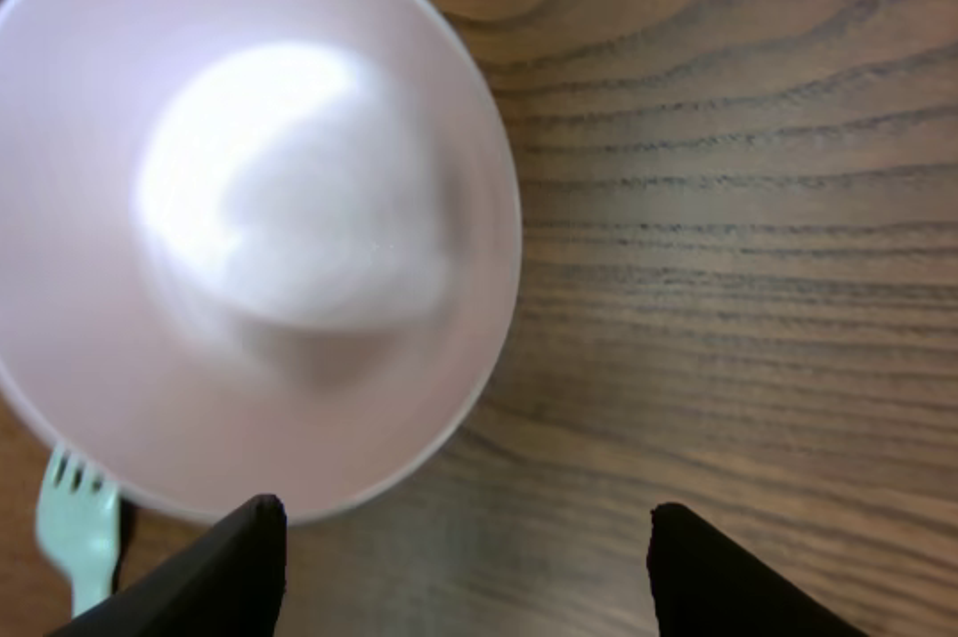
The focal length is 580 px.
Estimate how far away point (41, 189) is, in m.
0.130
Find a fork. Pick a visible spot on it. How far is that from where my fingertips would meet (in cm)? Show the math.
Where the fingertips would meet: pixel (466, 523), depth ≈ 9.5 cm
Fork: pixel (81, 504), depth ≈ 17.0 cm
Ahead = object depth − fingertip depth = 17.0 − 9.5 = 7.5 cm
Right of the fingertips ≈ -11.5 cm
Down from the fingertips ≈ 2.1 cm
Total distance = √(ahead² + right² + down²) = √(7.5² + (-11.5)² + 2.1²) = 13.9 cm
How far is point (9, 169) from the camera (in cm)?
12.5
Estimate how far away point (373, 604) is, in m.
0.176
